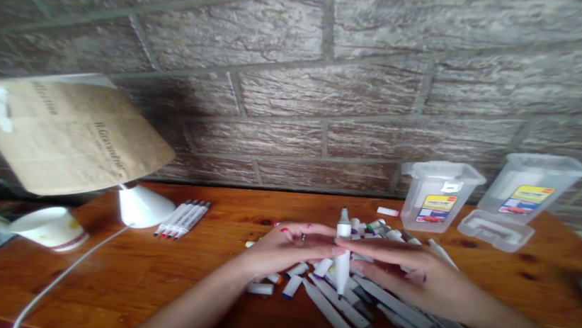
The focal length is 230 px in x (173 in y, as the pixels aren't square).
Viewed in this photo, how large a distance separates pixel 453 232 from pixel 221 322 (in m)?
0.393

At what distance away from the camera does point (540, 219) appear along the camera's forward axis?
1.272ft

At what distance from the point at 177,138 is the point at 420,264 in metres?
0.544

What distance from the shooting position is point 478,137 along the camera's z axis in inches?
14.84

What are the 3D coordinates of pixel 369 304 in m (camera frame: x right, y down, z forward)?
(0.095, 0.229, 0.250)

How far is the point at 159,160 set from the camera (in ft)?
1.180

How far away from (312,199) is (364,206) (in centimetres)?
11.4

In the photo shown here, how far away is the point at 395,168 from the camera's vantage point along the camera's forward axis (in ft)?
1.470

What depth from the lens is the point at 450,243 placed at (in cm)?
34.8

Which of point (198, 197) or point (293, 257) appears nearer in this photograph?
point (293, 257)

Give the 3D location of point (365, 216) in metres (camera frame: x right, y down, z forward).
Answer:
(0.145, 0.139, 0.427)

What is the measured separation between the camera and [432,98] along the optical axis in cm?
36.2

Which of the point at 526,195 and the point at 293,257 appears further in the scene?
the point at 526,195

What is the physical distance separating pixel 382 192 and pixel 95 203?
0.682 meters

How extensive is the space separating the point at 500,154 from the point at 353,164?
0.240 m

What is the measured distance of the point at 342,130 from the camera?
0.429 m

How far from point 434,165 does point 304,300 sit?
324 millimetres

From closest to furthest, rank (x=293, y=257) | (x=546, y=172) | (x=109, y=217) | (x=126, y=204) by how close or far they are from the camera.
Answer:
1. (x=293, y=257)
2. (x=546, y=172)
3. (x=126, y=204)
4. (x=109, y=217)

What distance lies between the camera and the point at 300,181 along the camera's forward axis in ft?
1.726

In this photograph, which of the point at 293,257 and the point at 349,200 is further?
the point at 349,200

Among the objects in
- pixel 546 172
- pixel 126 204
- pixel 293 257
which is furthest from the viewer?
pixel 126 204

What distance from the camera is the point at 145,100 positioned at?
488 millimetres

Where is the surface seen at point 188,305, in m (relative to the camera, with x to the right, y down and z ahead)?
(-0.105, 0.193, 0.210)
